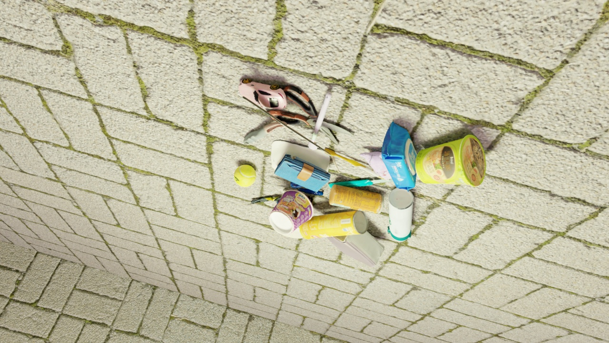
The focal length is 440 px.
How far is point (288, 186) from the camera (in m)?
1.278
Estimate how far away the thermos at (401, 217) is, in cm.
125.5
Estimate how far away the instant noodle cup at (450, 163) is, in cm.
96.8
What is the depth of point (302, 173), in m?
1.132
